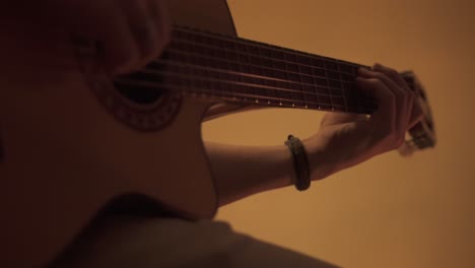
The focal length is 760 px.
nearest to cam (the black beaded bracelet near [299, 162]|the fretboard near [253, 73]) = The fretboard
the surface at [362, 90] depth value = 1.05 metres
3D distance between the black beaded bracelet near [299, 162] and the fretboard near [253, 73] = 0.21 metres
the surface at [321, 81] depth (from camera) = 0.97 metres
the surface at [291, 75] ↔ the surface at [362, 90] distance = 0.17 metres
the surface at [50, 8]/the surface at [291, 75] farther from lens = The surface at [291, 75]
